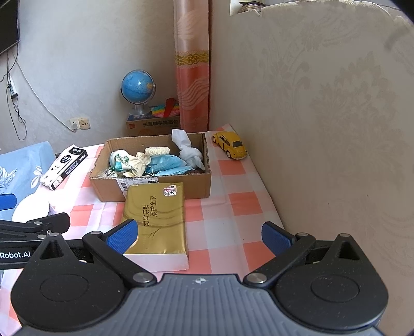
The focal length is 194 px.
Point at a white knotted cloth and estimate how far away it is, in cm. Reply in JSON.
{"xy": [189, 152], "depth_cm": 40.1}
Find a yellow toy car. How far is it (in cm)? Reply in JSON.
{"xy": [232, 147], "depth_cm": 45.6}
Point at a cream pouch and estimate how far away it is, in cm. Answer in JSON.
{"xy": [140, 162], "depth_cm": 37.8}
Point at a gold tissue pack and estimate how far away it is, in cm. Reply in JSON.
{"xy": [156, 219], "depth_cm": 26.0}
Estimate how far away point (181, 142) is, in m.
0.40
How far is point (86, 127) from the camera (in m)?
1.26
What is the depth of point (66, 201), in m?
0.36
